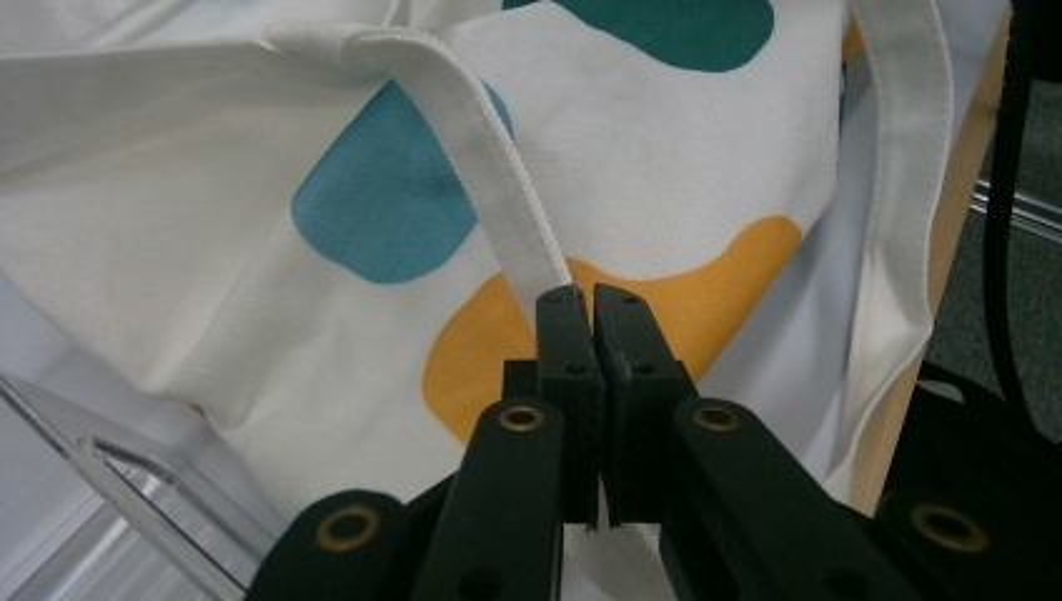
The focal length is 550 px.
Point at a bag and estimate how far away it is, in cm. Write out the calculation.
Position in the image: (296, 224)
Edge pixels: (20, 288), (811, 226)
Size in the image = sqrt((811 - 20)^2 + (288 - 226)^2) = 793 px
Real size: about 26.0 cm
Depth = focal length * real size / size in the image = 550 * 26.0 / 793 = 18.0 cm
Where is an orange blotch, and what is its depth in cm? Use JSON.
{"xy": [702, 299], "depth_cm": 14.8}
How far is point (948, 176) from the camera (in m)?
0.227
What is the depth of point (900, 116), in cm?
19.1
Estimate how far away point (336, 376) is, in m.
0.168
